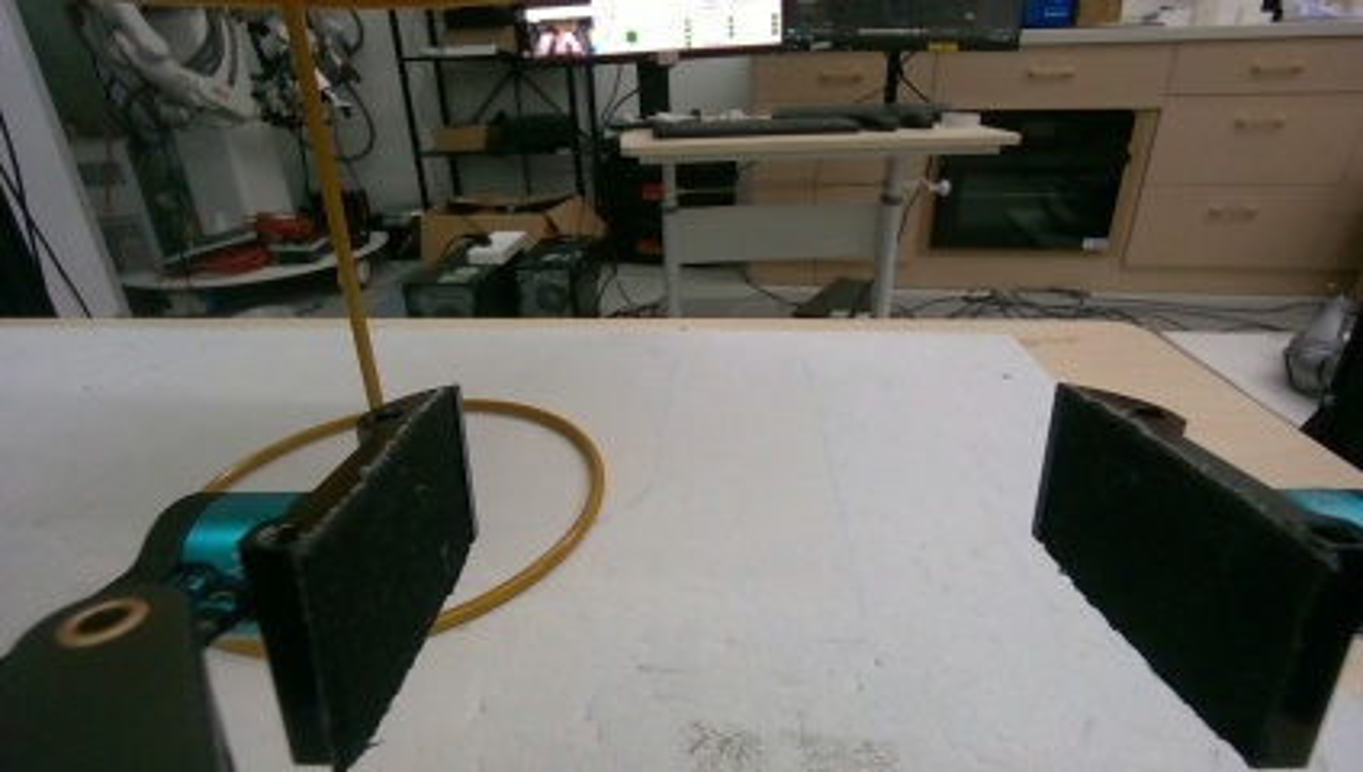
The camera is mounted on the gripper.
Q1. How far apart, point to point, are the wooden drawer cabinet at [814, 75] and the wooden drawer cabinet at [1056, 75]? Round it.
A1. 31 inches

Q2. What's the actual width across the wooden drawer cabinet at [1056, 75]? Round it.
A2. 7 inches

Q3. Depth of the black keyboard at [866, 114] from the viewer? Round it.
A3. 64 inches

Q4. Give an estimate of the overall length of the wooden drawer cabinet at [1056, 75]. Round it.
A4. 28 inches

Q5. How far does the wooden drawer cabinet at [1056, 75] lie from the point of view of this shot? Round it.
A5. 90 inches

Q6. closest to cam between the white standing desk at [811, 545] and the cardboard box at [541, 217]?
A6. the white standing desk

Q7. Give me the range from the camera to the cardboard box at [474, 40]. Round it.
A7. 116 inches

